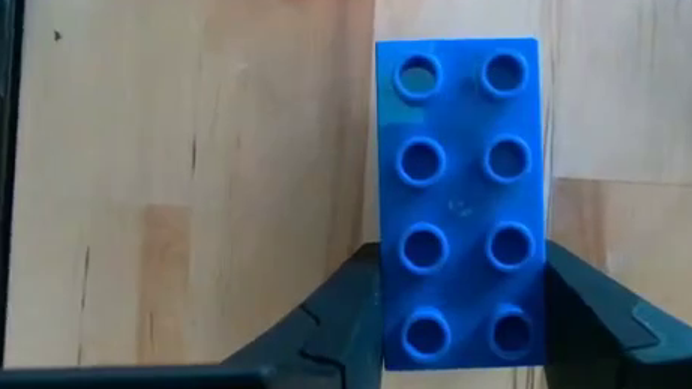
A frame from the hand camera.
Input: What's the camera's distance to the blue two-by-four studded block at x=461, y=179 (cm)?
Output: Somewhere near 9.0 centimeters.
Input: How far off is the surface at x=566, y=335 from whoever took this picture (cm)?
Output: Approximately 7.5 centimeters.
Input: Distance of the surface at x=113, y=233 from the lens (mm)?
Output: Maybe 131 millimeters.
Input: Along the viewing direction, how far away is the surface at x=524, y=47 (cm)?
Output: Estimated at 8.7 centimeters.
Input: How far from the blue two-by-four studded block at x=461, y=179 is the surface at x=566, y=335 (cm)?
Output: Around 3.2 centimeters.
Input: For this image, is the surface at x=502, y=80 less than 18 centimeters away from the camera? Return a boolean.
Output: true
